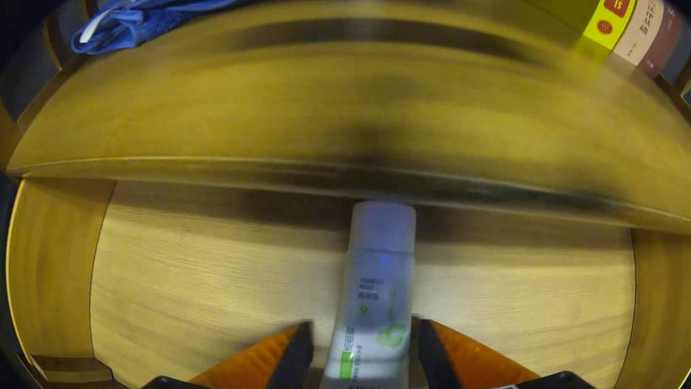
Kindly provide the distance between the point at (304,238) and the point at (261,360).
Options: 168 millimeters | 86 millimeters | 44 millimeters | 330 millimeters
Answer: 86 millimeters
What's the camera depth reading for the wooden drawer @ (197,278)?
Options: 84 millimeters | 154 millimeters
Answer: 154 millimeters
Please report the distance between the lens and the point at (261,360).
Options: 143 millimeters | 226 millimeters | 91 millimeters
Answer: 91 millimeters
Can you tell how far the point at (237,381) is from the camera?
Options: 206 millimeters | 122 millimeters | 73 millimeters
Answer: 73 millimeters
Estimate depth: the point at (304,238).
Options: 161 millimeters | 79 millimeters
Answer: 161 millimeters
